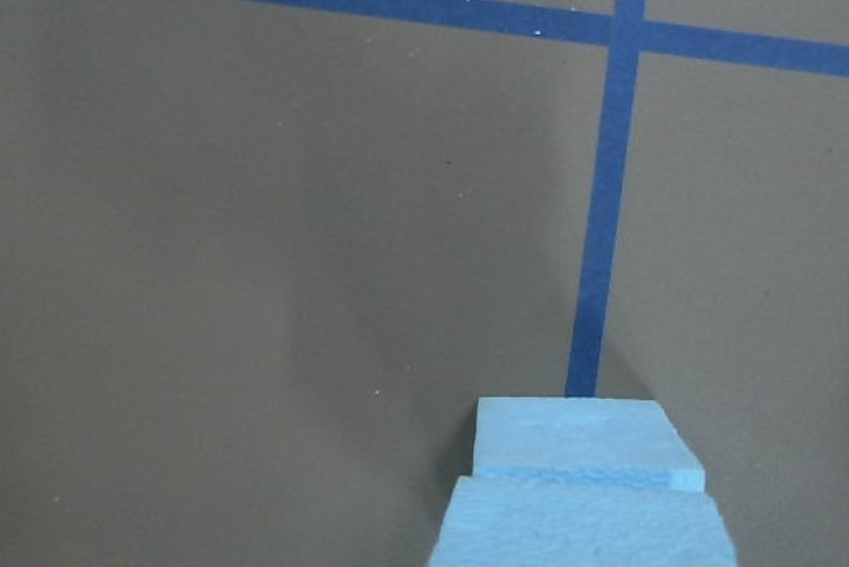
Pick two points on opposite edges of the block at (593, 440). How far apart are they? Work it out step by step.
True span ~ 5.8 cm
Edge pixels: (476, 433), (687, 447)
Apparent span = sqrt((687 - 476)**2 + (447 - 433)**2) = 211 px
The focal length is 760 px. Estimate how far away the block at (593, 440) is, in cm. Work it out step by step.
Distance from the camera = focal length * true span / apparent span = 760 * 5.8 / 211 = 20.9 cm
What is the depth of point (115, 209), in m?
0.24
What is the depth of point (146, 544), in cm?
24.9
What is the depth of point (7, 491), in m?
0.25
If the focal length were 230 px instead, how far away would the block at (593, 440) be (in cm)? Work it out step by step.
Distance from the camera = focal length * true span / apparent span = 230 * 5.8 / 211 = 6.3 cm
